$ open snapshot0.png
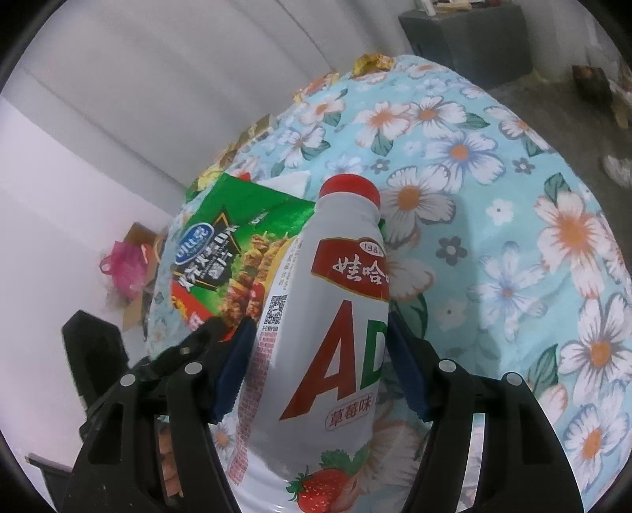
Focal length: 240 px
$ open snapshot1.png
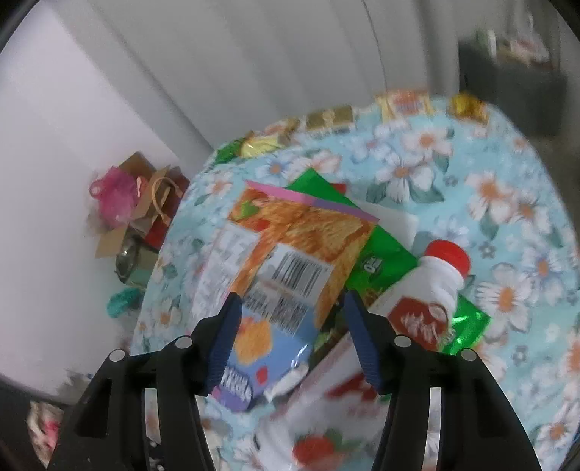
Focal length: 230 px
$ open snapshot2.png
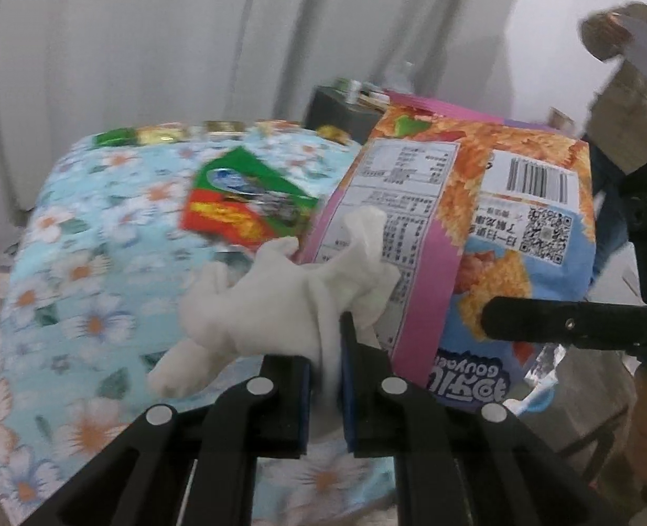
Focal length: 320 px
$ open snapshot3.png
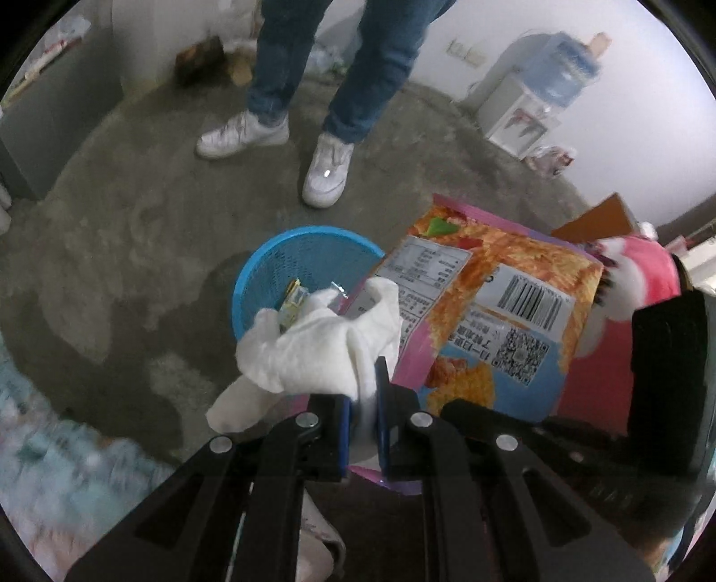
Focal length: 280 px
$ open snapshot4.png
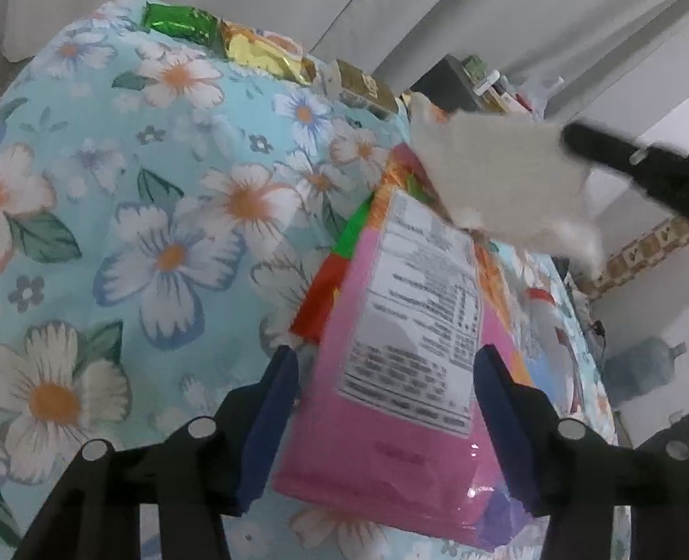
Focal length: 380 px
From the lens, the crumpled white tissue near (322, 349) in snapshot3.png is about 10.0 cm away.
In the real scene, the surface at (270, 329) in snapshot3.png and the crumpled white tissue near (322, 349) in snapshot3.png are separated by 2.8 cm, point to point.
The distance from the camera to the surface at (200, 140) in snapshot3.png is 54.8 cm.
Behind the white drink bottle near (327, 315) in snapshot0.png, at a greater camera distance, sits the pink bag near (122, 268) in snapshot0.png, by 73.9 cm.
